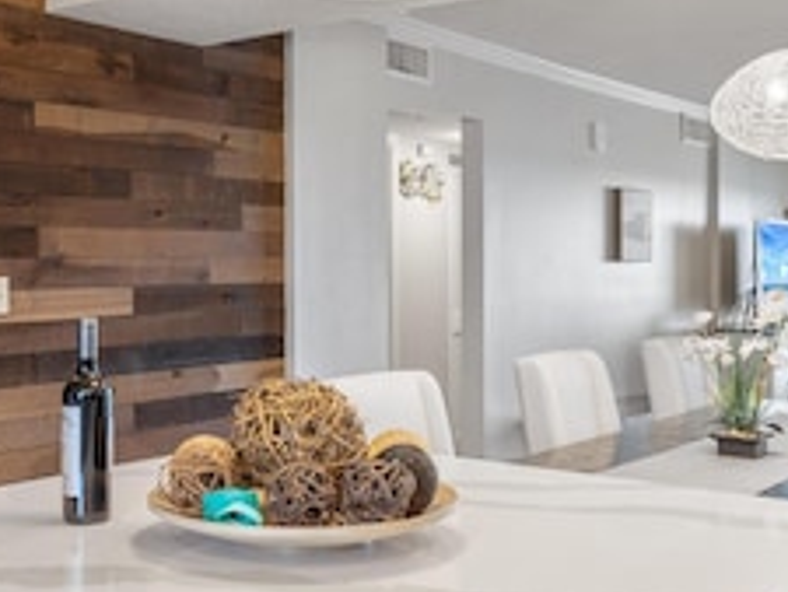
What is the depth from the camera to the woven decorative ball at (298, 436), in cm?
150.8
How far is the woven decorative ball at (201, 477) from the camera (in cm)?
154.7
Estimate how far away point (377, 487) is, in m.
1.437
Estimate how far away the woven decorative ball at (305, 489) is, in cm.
144.3
